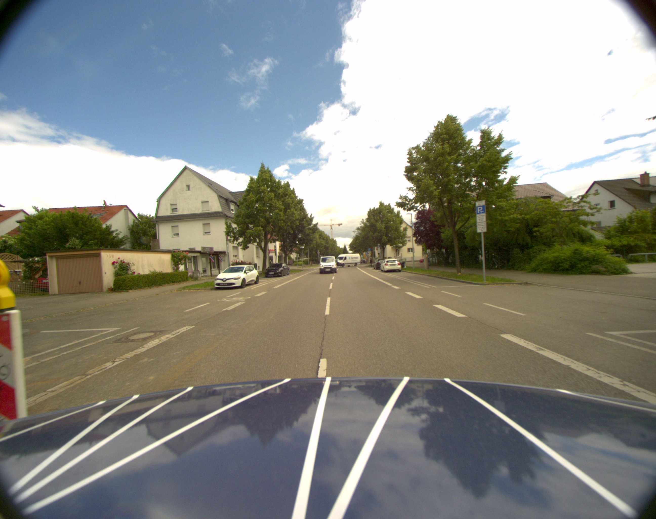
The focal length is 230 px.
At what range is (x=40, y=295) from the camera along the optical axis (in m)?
13.7

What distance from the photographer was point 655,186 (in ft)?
104

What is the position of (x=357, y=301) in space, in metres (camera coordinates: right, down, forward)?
(1.13, 1.54, 9.03)

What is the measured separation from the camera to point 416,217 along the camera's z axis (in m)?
27.8

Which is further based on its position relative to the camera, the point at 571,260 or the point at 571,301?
the point at 571,260

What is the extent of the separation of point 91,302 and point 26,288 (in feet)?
26.9

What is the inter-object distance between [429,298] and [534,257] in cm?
1156

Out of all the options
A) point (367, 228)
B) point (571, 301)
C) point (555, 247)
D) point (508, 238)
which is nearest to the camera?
point (571, 301)

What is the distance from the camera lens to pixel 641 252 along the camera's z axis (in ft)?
49.2

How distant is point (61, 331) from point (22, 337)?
78 centimetres

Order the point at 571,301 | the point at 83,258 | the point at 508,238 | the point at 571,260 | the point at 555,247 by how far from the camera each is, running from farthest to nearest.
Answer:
the point at 508,238 > the point at 555,247 > the point at 83,258 > the point at 571,260 > the point at 571,301

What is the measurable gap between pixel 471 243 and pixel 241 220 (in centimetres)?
2126

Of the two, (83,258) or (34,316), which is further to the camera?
(83,258)

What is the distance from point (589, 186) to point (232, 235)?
173ft

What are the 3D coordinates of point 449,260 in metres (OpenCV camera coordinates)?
(15.10, -0.21, 28.89)

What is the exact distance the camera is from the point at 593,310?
6.21 meters

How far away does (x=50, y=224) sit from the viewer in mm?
18625

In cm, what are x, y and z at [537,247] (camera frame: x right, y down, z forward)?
(1392, -95, 1539)

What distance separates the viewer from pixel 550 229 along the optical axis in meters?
12.9

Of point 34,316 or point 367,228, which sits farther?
point 367,228

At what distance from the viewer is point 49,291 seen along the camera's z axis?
13286 millimetres

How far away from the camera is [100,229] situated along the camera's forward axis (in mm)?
20469

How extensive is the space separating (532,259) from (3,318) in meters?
26.0
